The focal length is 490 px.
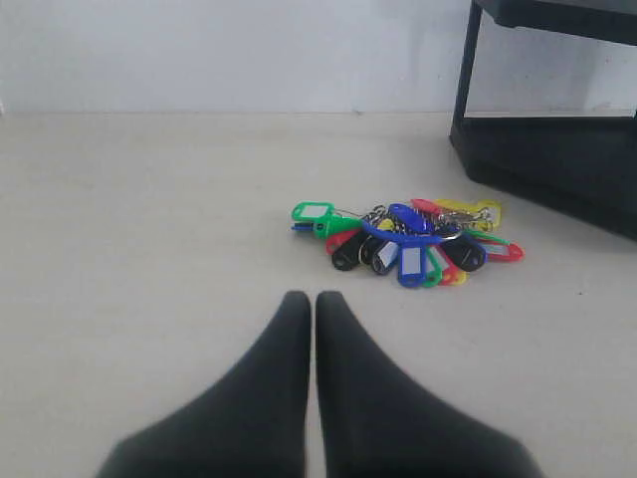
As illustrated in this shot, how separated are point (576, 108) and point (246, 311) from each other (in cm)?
54.5

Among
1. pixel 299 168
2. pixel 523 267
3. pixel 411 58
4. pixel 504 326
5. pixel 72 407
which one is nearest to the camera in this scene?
pixel 72 407

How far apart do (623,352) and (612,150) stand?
0.287 metres

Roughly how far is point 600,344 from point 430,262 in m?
0.126

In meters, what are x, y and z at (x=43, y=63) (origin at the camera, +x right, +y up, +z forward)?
(-0.368, 0.207, 0.667)

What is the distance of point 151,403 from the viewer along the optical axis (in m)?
0.313

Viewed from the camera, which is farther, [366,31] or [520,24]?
[366,31]

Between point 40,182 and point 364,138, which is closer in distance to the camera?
point 40,182

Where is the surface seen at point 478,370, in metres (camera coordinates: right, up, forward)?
(0.106, -0.101, 0.323)

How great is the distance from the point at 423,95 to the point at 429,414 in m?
0.649

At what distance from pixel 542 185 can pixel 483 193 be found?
0.181ft

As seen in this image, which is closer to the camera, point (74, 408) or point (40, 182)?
point (74, 408)

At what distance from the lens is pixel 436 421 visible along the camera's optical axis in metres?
0.061

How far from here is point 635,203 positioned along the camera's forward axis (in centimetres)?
44.0

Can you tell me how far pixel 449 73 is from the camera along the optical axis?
0.651 m

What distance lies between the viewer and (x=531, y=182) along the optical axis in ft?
1.578

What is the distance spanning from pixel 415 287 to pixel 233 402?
33.5 cm

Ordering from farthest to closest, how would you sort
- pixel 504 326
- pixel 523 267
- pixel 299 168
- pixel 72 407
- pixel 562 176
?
pixel 299 168 → pixel 562 176 → pixel 523 267 → pixel 504 326 → pixel 72 407

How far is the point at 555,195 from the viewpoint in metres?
0.469

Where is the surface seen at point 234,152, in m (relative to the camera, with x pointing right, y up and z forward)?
(-0.099, 0.077, 0.590)

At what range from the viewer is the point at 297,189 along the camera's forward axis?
1.693 feet

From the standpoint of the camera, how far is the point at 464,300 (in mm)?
376

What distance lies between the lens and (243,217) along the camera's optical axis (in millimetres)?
475
